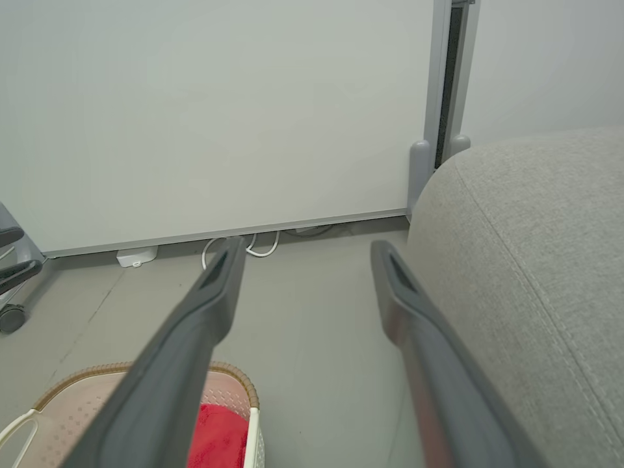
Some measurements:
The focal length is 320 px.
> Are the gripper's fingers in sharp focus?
No, they're blurry
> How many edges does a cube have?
12 edges
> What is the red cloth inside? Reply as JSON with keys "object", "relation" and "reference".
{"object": "red cloth", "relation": "in", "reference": "basket"}
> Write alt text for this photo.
A gripper points toward a grey floor and white panel, with a basket on the left and grey upholstered furniture on the right.
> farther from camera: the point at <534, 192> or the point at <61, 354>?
point at <61, 354>
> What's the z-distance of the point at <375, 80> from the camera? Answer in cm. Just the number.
56.0
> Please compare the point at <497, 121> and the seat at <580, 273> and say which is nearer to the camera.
seat at <580, 273>
